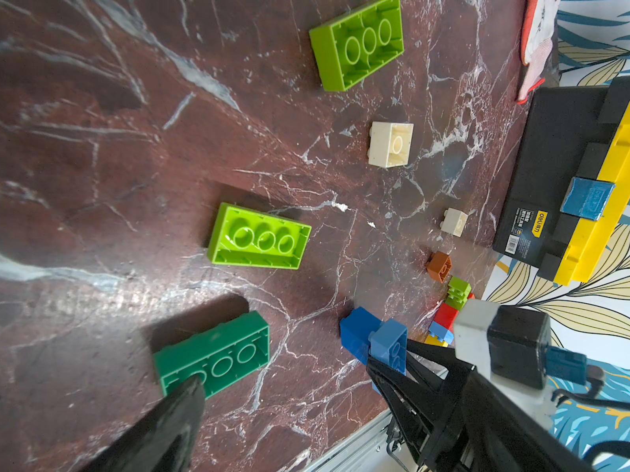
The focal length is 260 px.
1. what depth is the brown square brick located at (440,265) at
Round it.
That's 37 centimeters.
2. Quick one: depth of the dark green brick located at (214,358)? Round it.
Somewhere near 17 centimeters.
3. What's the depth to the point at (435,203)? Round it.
That's 34 centimeters.
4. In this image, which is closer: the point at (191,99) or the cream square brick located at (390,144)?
The point at (191,99) is in front.
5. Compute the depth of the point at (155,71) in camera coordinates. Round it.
Estimated at 12 centimeters.
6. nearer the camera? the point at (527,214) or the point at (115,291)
The point at (115,291) is closer to the camera.
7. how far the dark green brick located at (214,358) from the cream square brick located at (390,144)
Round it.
Estimated: 19 centimeters.
